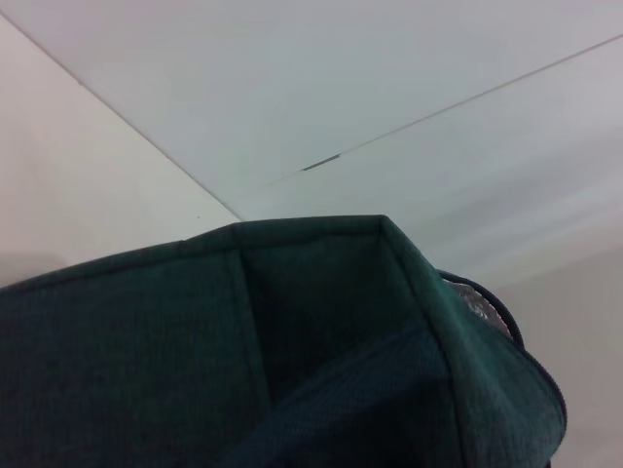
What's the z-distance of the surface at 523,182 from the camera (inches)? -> 34.9 in
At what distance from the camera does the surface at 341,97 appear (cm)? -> 56.6 cm
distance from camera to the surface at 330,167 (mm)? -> 688 mm
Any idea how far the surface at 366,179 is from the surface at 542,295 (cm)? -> 87.2 cm
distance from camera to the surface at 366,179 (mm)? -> 744 mm
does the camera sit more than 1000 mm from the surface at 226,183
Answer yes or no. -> no
